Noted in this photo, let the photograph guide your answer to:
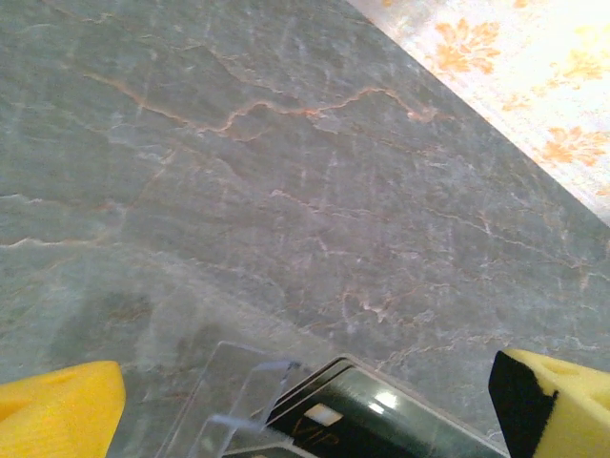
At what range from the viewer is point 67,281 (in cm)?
18.3

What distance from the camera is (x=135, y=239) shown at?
7.86 inches

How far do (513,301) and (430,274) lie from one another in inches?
3.69

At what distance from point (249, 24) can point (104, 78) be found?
105mm

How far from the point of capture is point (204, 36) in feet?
0.789

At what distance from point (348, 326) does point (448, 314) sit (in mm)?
90

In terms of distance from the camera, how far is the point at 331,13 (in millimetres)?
291

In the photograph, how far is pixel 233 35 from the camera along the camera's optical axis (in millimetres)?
250

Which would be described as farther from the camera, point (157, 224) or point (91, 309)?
point (157, 224)

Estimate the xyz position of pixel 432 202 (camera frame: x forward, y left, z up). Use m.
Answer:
(0.298, -0.105, 0.022)

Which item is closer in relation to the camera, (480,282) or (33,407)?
(33,407)

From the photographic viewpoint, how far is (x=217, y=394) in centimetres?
20.2

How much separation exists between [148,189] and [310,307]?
0.389 feet

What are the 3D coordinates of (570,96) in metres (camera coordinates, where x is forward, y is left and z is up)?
(0.305, -0.222, 0.109)

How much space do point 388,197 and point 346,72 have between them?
10.1 cm

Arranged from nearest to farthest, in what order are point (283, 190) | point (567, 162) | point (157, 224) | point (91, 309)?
point (91, 309)
point (157, 224)
point (283, 190)
point (567, 162)

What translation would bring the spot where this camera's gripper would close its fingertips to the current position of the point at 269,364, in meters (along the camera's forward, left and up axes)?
(0.124, 0.019, -0.044)

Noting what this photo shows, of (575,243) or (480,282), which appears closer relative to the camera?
(480,282)

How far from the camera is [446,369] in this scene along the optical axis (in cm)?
27.2

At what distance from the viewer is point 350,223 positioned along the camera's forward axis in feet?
0.854

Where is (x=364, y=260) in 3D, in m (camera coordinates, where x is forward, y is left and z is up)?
(0.260, -0.044, -0.021)

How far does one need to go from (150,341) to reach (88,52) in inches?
6.39

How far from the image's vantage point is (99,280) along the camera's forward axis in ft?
0.619

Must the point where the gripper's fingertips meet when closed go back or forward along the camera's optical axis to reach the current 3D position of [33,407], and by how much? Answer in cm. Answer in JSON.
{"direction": "back", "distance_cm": 2.6}

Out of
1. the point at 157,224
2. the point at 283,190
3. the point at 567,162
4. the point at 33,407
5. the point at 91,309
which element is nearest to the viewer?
the point at 33,407

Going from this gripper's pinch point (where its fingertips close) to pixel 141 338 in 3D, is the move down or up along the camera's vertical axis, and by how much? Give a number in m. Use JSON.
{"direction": "down", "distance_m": 0.021}

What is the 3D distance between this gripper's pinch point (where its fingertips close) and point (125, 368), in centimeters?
13.2
